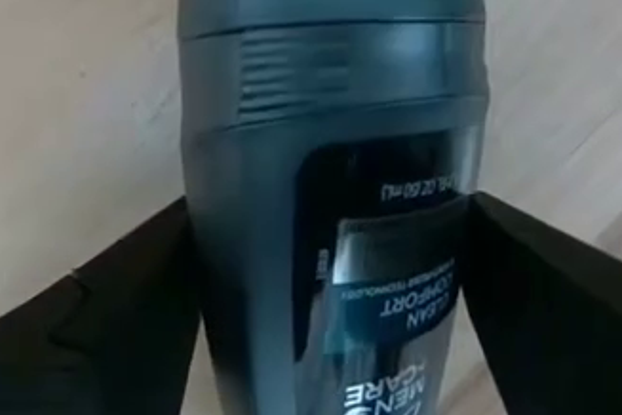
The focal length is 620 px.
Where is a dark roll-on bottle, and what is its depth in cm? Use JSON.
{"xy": [335, 98], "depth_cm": 8.0}
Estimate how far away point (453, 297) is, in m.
0.10
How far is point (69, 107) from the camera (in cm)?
11.4
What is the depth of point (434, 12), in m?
0.08
